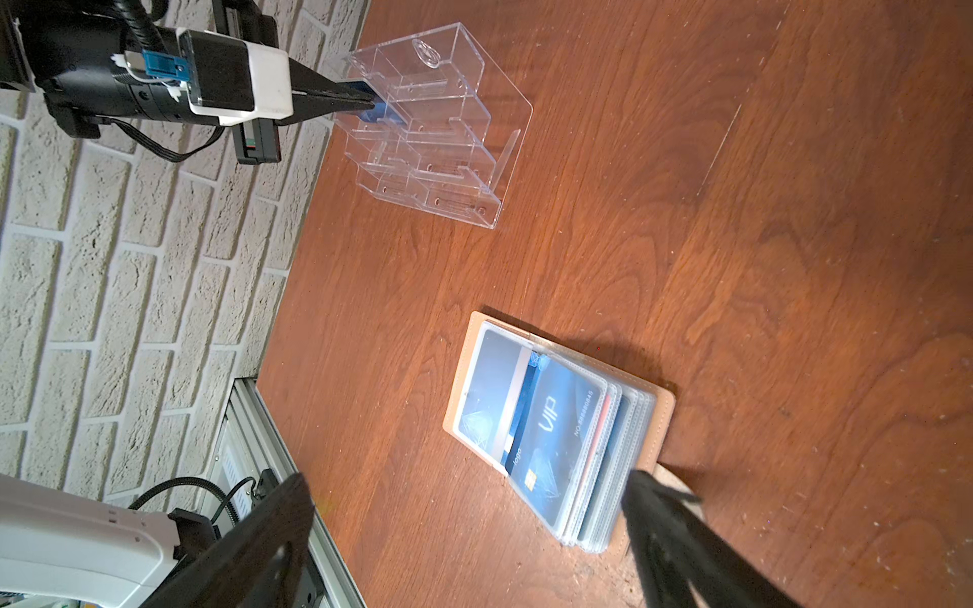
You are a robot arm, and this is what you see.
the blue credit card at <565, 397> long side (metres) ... 0.086
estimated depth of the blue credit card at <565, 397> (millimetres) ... 217
